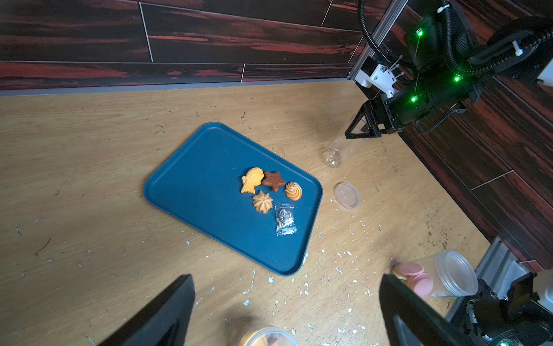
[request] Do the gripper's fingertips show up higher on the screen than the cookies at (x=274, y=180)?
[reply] no
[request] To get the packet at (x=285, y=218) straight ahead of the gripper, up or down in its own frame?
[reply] down
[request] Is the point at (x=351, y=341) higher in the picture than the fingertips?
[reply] no
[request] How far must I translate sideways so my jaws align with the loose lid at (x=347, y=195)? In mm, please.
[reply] right by 162
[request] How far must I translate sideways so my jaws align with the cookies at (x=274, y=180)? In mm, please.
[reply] left by 19
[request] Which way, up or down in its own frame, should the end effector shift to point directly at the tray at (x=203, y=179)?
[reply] down
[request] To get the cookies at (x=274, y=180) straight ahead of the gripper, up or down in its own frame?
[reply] down
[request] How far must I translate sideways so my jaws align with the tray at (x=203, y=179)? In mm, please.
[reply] left by 158
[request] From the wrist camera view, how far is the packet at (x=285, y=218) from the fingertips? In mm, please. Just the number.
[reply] 289
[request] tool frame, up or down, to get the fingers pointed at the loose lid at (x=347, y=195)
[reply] down
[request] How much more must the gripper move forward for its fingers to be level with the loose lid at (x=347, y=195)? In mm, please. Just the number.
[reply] 351
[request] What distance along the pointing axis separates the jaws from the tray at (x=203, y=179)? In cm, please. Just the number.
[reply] 27.6
